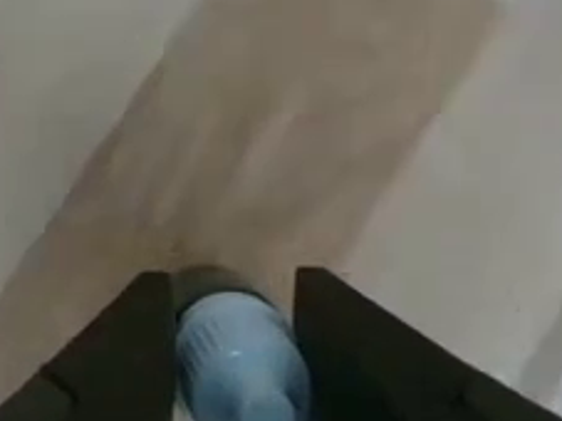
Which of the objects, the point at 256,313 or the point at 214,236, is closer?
the point at 256,313

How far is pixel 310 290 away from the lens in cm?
10.0

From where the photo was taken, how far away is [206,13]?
13.0 centimetres

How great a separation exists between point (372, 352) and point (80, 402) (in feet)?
0.098

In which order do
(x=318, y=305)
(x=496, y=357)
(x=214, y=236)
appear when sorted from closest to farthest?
(x=318, y=305), (x=214, y=236), (x=496, y=357)

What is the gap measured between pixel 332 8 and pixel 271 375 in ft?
0.226

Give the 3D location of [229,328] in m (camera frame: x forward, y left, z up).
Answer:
(0.101, 0.007, -0.015)

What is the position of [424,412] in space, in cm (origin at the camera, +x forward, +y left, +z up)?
(7.0, -1.2, -1.7)

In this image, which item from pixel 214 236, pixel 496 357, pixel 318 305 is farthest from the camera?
pixel 496 357

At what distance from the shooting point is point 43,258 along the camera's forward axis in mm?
127

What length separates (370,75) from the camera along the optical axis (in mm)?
143

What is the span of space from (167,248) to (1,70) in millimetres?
40

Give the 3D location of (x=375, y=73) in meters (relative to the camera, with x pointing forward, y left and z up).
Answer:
(0.143, -0.016, 0.024)

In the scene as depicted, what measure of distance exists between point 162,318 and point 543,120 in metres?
0.096

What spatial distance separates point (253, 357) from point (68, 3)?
6.3cm

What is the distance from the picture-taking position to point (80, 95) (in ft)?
0.410

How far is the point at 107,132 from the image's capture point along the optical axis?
0.128 meters

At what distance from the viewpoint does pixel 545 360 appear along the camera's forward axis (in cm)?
16.5

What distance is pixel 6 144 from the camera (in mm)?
122

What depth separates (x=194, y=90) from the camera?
0.132 m

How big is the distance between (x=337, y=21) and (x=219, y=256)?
4.5cm

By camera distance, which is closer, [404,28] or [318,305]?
[318,305]

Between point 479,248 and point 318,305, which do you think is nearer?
point 318,305
